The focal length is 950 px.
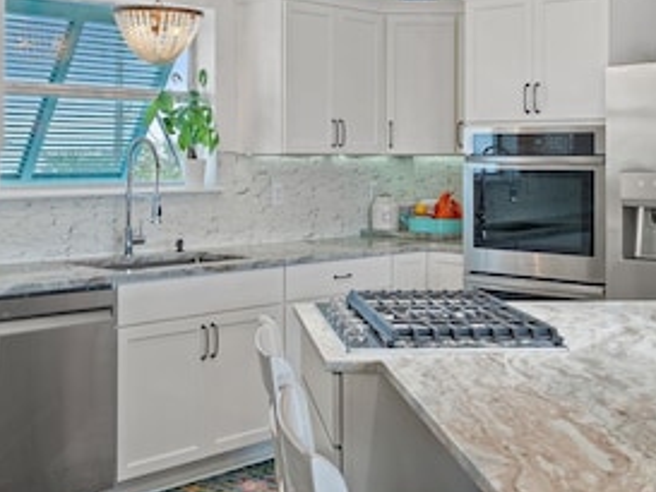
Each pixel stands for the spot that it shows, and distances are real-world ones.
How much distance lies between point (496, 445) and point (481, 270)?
10.3 feet

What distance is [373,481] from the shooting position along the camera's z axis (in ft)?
6.93

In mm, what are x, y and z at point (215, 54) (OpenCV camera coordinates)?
(-577, -980, 4726)

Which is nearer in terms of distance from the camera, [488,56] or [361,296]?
[361,296]

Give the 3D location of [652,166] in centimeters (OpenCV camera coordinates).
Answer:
(133, -33, 393)

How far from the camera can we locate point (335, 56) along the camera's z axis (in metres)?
4.85

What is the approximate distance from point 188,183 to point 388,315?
257 cm

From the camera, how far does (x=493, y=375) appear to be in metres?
1.89

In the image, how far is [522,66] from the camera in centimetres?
442

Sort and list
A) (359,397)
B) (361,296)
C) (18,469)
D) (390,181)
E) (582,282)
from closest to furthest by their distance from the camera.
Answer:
(359,397)
(361,296)
(18,469)
(582,282)
(390,181)

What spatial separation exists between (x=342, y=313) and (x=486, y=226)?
7.27 feet

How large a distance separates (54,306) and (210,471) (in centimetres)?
117

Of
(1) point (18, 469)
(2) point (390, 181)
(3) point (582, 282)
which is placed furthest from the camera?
(2) point (390, 181)

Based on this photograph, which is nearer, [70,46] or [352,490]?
[352,490]

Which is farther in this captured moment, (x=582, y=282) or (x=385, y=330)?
(x=582, y=282)

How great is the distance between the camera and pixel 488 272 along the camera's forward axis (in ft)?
14.9

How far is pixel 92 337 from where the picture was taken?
11.8 feet

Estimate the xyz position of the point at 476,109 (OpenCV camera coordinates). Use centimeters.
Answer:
(72, -67, 458)

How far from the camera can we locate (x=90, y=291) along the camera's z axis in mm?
3568

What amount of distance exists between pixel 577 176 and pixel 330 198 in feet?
5.15

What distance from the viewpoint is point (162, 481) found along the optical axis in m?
4.00

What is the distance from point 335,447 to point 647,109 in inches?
96.9

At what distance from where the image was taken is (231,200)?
4857 mm
